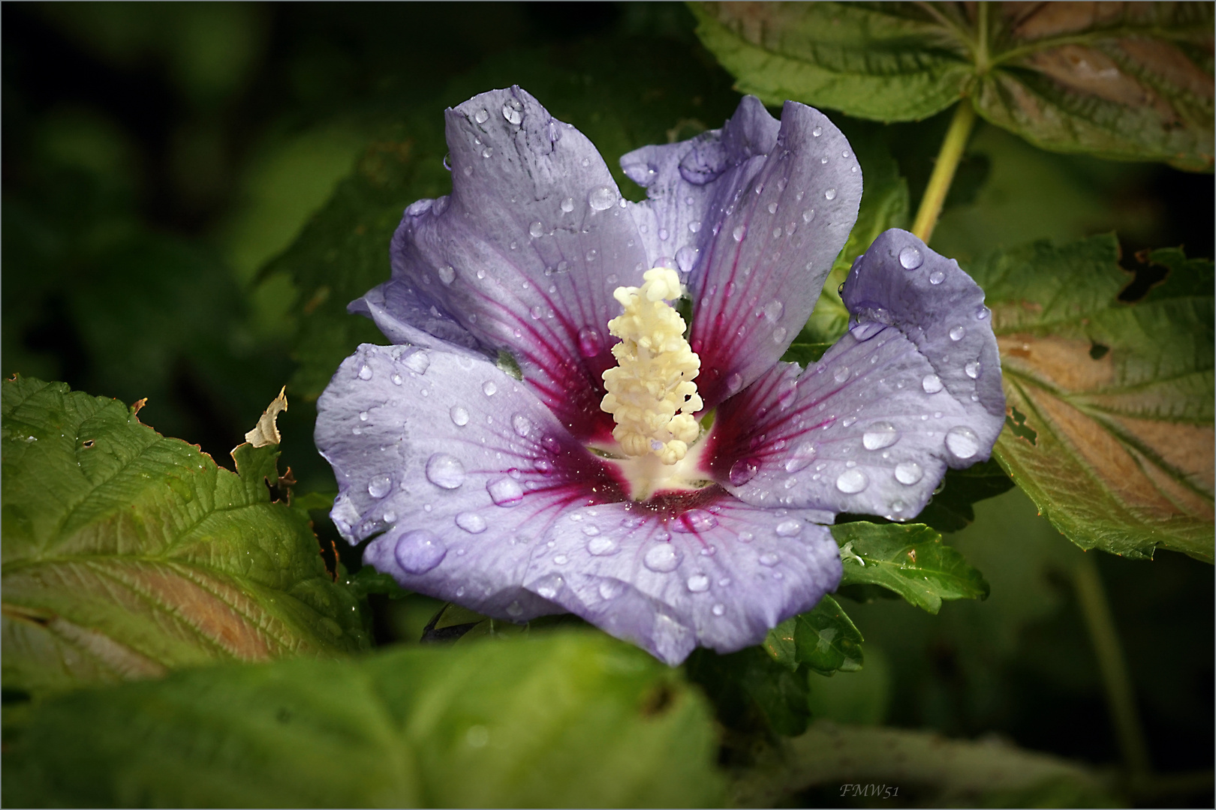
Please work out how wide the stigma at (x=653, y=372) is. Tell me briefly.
Around 1.1 cm across.
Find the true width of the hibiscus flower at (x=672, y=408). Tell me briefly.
Roughly 7.6 cm.
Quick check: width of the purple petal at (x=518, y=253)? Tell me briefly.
My estimate is 3.4 cm.
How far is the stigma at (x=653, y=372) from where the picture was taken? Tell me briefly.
Estimated at 17.5 cm.
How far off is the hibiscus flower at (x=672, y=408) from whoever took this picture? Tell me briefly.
17.8 cm.
